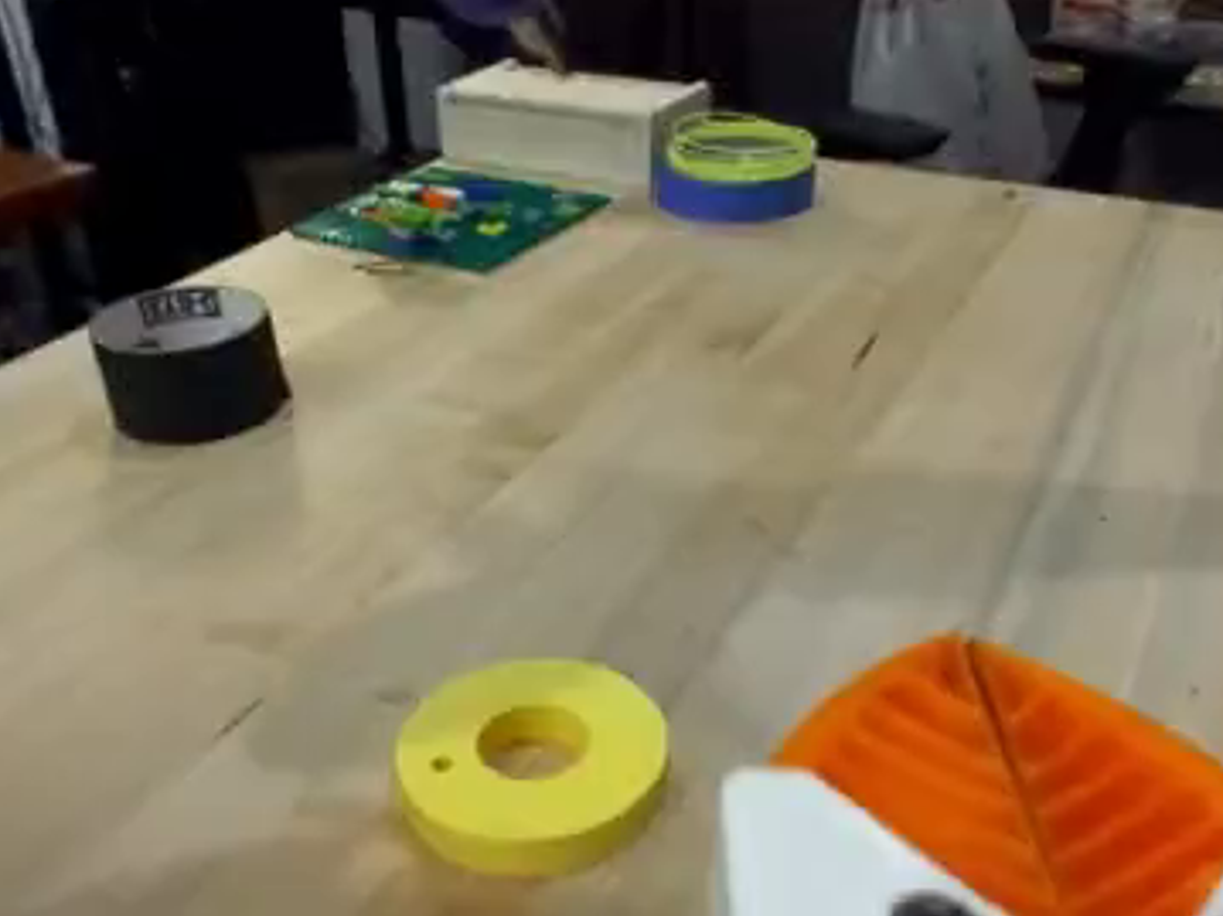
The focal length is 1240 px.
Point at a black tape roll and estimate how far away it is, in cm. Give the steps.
Location: (185, 345)
Edge pixels: (108, 385), (273, 344)
Size in pixels = √((273 - 108)² + (385 - 344)²) = 170 px
Actual size ≈ 8.0 cm
Depth = focal length × actual size / size in pixels = 1240 × 8.0 / 170 = 58.4 cm
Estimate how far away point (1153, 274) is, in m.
0.784
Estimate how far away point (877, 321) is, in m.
0.726
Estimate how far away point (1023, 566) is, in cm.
51.8
